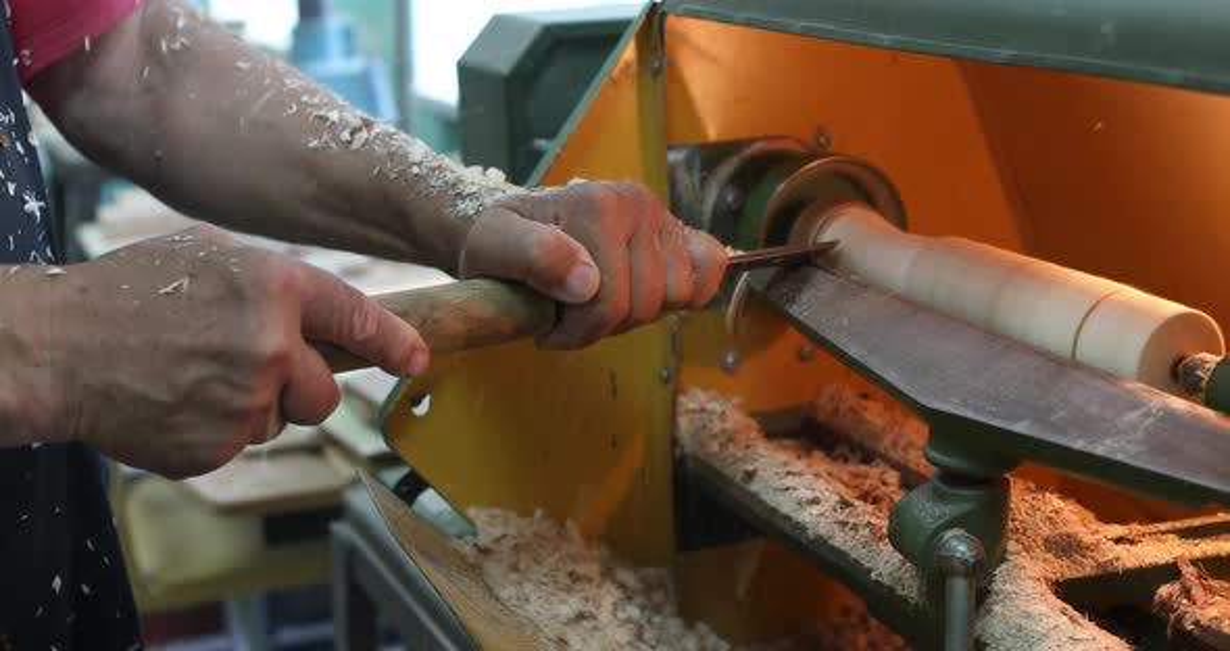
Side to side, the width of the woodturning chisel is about 3 cm.
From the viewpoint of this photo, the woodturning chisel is 118 cm away.
